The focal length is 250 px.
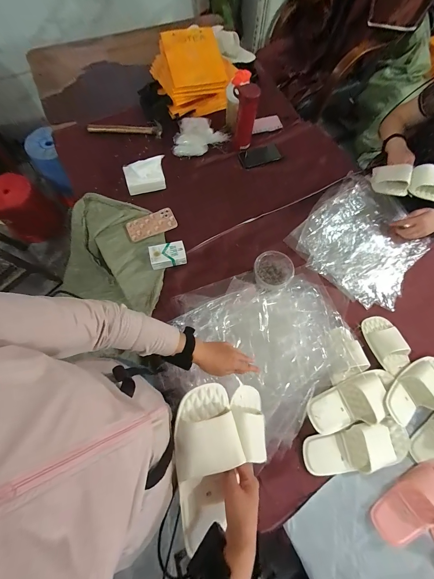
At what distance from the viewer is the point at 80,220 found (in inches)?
33.42

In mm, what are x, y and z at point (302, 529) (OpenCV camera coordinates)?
(200, 558, 579)

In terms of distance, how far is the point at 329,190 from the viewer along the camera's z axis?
0.881 metres

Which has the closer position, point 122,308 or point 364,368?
point 122,308

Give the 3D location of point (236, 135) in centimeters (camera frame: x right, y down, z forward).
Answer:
(7.4, -57.8, 93.3)

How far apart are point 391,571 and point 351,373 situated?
15.91 inches

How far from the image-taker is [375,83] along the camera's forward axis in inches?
56.71

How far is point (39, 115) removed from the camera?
1338 millimetres

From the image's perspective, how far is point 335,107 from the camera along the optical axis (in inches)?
62.57

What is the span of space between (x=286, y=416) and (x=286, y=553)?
47.2cm

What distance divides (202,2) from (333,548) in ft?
8.459

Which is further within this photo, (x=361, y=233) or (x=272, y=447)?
(x=361, y=233)

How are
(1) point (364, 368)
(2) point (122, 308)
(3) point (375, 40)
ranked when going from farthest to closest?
(3) point (375, 40), (1) point (364, 368), (2) point (122, 308)

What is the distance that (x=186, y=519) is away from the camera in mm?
423

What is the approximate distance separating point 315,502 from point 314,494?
14 millimetres

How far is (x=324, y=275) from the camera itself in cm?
77.6

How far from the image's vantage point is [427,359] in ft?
2.235

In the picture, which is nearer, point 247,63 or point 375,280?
point 375,280

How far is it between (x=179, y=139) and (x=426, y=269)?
0.930 metres

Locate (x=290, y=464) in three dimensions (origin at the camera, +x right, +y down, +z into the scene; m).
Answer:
(0.184, 0.436, 0.619)

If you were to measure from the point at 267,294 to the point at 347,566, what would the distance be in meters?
0.631

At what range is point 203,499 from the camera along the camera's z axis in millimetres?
437

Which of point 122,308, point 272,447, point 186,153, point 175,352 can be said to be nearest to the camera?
point 122,308
